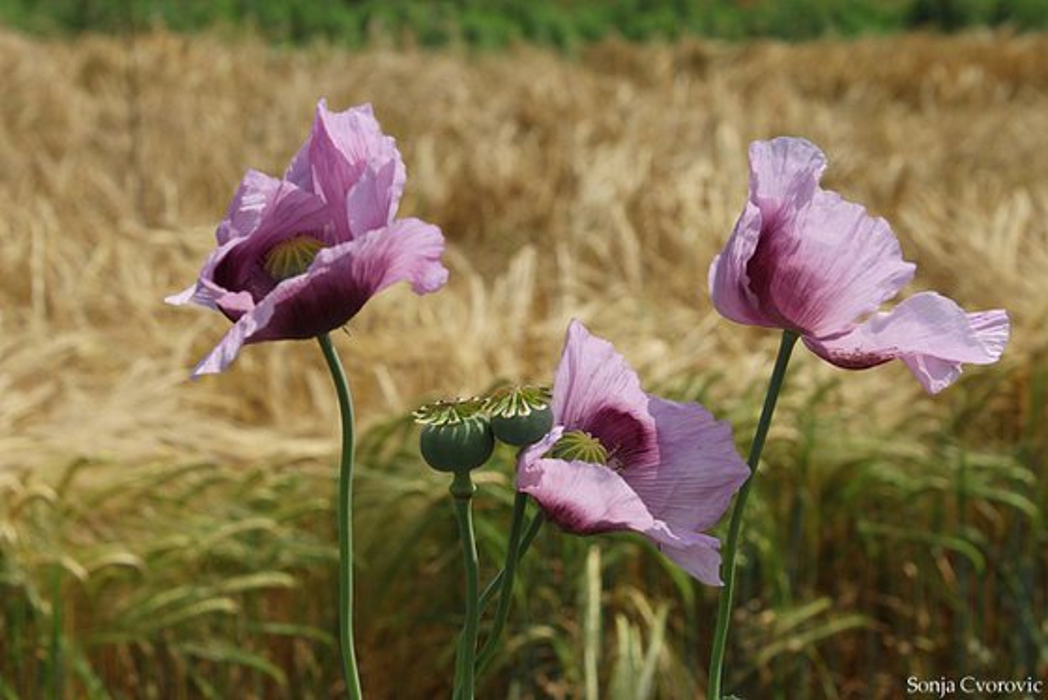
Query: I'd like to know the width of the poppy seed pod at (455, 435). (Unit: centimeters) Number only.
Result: 2.9
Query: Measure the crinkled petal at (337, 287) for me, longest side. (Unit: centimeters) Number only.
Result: 9.8
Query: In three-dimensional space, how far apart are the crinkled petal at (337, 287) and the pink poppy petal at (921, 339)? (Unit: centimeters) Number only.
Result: 20.8
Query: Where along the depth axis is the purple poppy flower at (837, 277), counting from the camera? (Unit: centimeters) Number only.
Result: 81.3
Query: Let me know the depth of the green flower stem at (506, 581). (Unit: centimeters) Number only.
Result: 77.9
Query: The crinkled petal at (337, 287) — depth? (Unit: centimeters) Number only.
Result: 77.9
